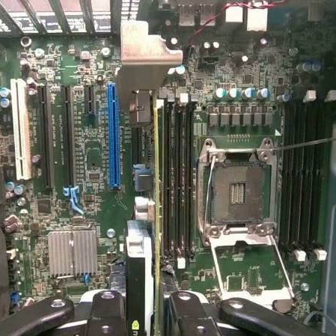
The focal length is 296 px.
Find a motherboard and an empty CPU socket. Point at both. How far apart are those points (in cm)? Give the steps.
Motherboard: pixel (83, 188), depth ≈ 27.5 cm
Empty CPU socket: pixel (239, 188), depth ≈ 28.0 cm
Gap across the image ≈ 14.7 cm
Depth gap = 28.0 - 27.5 = 0.5 cm
Total distance = √(gap across the image² + depth gap²) = √(14.7² + 0.5²) = 14.7 cm
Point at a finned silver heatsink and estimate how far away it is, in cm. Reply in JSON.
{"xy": [72, 254], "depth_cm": 27.9}
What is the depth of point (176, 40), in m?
0.25
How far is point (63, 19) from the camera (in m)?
0.23
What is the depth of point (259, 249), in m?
0.29
